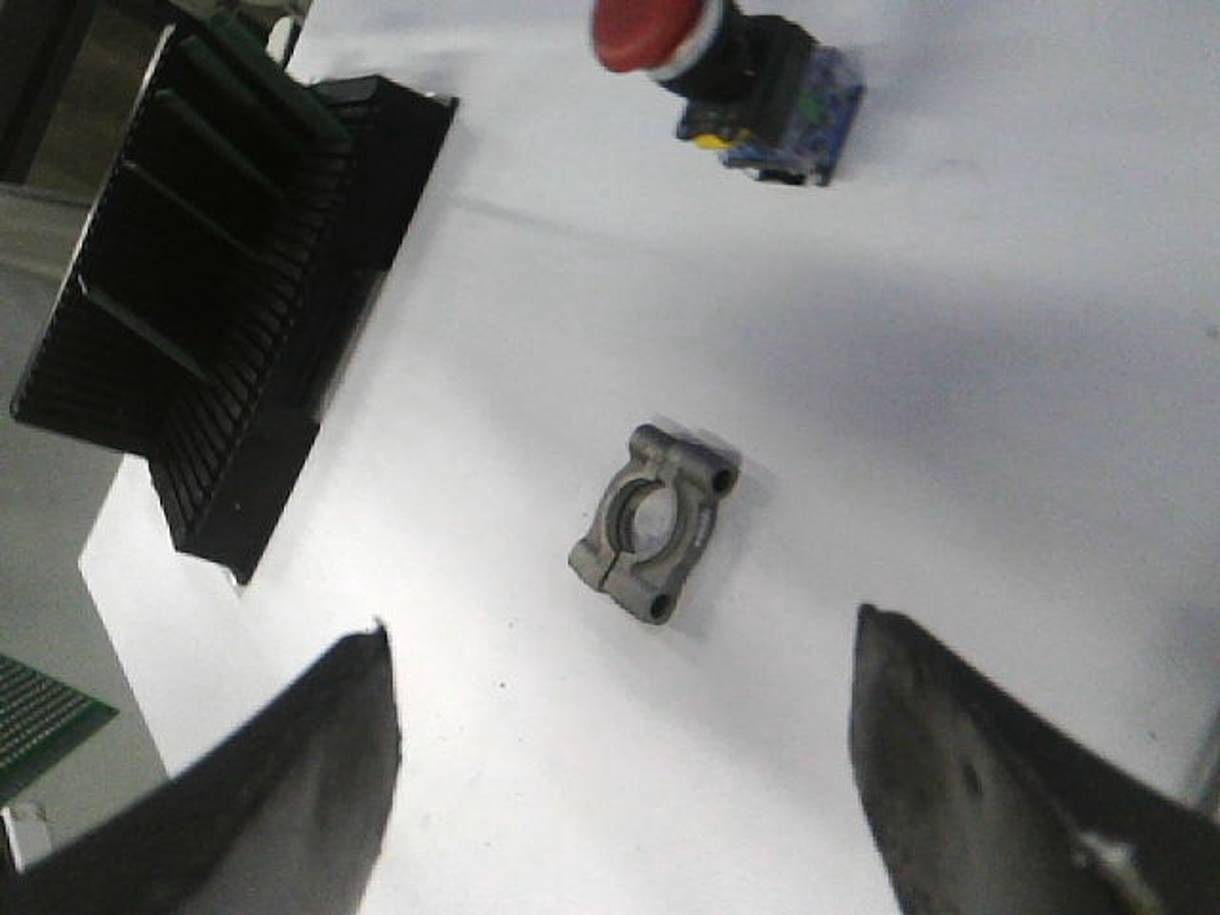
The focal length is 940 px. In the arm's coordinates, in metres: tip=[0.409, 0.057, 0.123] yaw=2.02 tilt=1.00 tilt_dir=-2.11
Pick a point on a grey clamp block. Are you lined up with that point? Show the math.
Grey clamp block: at (645, 580)
Where the gripper would land, going straight down: (1006, 757)
Error right in the picture ≈ -0.089 m
Error up in the picture ≈ 0.054 m
Picture right, in the arm's axes = (cos(yaw), sin(yaw)) = (cos(2.02), sin(2.02)) = (-0.434, 0.901)
Picture up, in the arm's axes = (-sin(yaw), cos(yaw)) = (-0.901, -0.434)
Move = error right * picture right + error up * picture up = -0.089 * (-0.434, 0.901) + 0.054 * (-0.901, -0.434) = (-0.010, -0.104) m
Target = tip + move = (0.409, 0.057) + (-0.010, -0.104) = (0.399, -0.047) m
Distance to move = sqrt((-0.010)^2 + (-0.104)^2) = 0.104 m
Lined up (within 0.02 m)? 0.104 >= 0.02, so no
